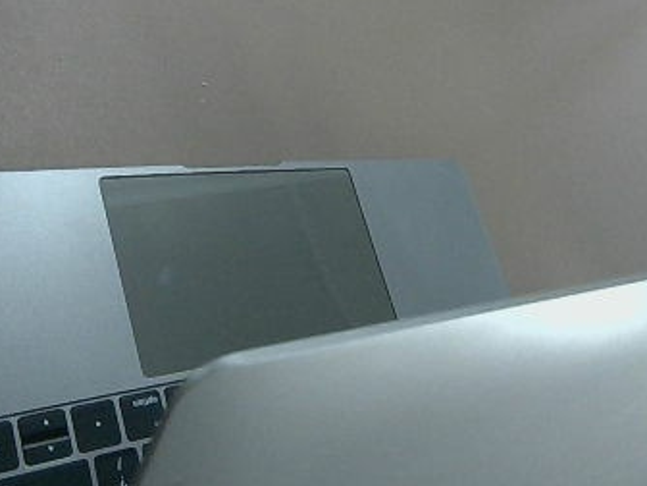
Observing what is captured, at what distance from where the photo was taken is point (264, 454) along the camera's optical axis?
0.196m

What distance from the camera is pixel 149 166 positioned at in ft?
1.288

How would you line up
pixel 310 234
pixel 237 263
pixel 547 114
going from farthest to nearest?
pixel 547 114 → pixel 310 234 → pixel 237 263

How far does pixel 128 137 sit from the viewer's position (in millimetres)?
392

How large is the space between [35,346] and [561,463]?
194mm

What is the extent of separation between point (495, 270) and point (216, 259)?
0.173m

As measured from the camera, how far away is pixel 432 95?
527 millimetres

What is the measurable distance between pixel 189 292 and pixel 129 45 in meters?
0.124

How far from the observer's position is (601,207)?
23.04 inches

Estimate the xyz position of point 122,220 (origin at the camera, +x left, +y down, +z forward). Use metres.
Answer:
(0.083, -0.009, 0.366)

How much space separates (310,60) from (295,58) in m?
0.011

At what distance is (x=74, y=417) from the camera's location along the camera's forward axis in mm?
325

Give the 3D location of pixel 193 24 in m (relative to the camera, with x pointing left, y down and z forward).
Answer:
(0.065, -0.109, 0.438)

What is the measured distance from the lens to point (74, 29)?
0.395 metres

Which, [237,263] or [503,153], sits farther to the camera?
[503,153]

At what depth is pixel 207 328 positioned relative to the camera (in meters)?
0.371

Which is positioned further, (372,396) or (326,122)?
(326,122)

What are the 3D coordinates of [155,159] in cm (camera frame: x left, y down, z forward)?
(7.5, -3.7, 39.6)

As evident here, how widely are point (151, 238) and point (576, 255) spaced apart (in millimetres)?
288

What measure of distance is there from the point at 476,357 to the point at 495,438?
5.5 cm

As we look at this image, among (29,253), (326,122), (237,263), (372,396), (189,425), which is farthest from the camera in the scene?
(326,122)

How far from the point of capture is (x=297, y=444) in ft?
0.661

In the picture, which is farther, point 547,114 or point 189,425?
point 547,114
